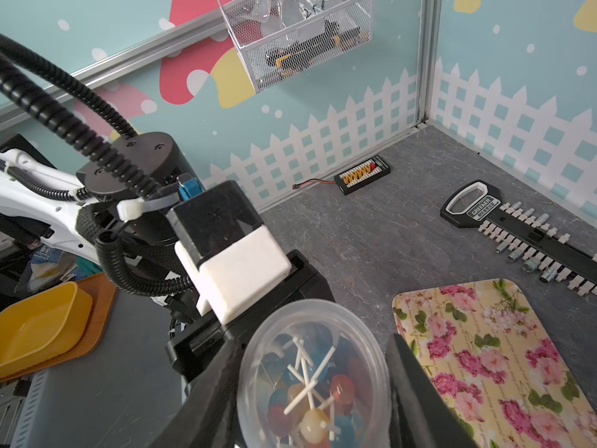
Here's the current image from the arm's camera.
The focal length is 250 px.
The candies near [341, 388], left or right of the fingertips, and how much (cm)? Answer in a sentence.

Measured left/right from the fingertips, the candies near [341, 388] sit 1.2 cm to the right.

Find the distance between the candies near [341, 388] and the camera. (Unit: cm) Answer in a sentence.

Along the camera's viewing axis, the candies near [341, 388] are 8.6 cm out.

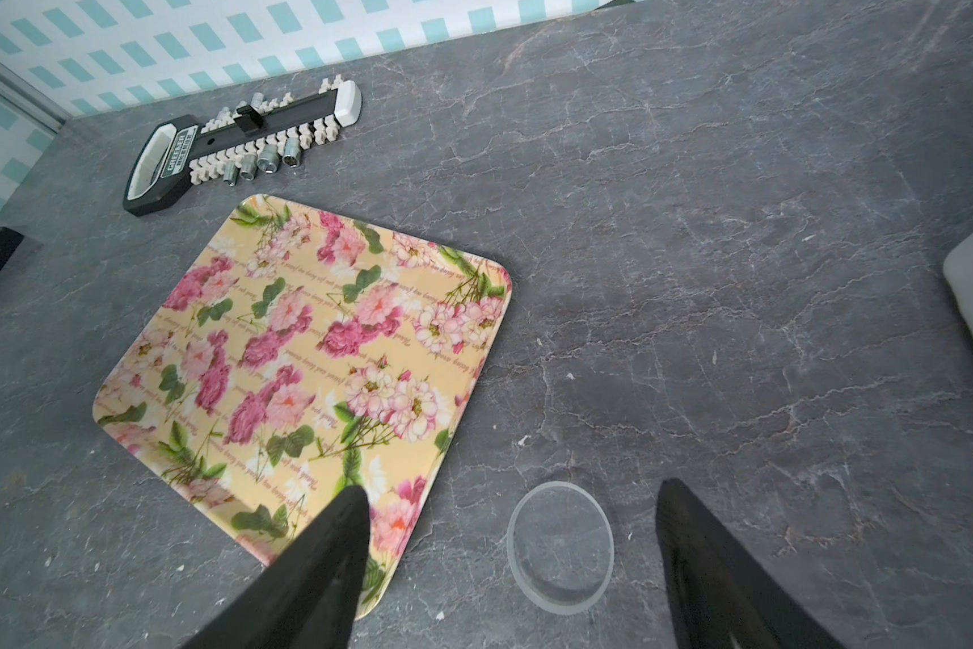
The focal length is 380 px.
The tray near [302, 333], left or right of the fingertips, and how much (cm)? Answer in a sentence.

Measured left/right from the fingertips, the tray sits 16.6 cm to the left.

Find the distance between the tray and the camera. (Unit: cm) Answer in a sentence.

Along the camera's viewing axis, the tray is 30.3 cm out.

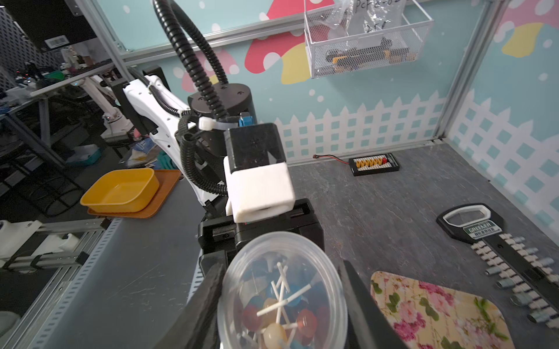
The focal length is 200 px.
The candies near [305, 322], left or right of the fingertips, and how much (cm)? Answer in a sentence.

Measured left/right from the fingertips, the candies near [305, 322] sit 1.3 cm to the right.

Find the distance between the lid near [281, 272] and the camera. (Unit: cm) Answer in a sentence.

Along the camera's viewing axis, the lid near [281, 272] is 9.2 cm out.

